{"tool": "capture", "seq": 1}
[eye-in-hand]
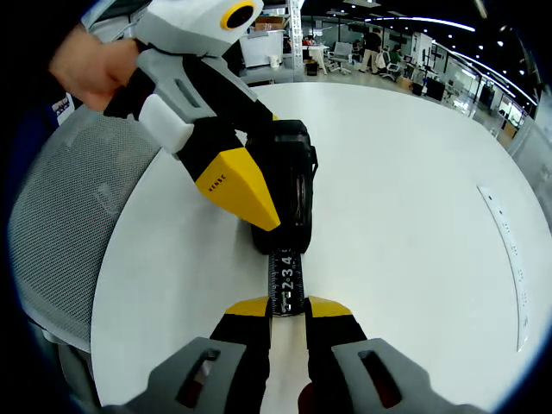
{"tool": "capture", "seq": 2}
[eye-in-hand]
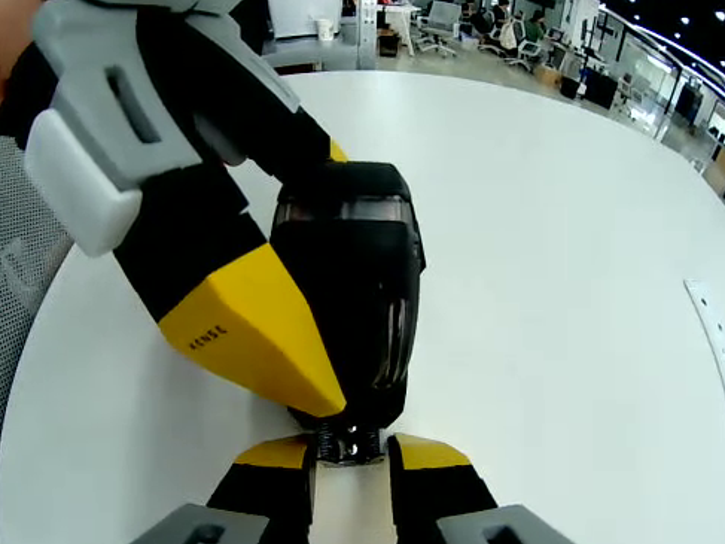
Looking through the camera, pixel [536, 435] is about 4.6 inches away.
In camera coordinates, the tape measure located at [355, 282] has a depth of 3.2 inches.
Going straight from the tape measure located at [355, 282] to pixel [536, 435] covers 4.5 inches.
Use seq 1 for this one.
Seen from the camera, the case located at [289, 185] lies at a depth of 4.4 inches.
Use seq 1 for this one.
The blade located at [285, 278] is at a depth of 4.5 inches.
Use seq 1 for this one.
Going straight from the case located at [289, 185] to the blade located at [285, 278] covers 2.3 inches.
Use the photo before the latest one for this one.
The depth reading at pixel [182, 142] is 3.1 inches.
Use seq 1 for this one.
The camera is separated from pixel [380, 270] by 5.1 inches.
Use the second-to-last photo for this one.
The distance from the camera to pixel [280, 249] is 5.1 inches.
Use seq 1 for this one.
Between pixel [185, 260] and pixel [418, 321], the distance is 8.3 inches.
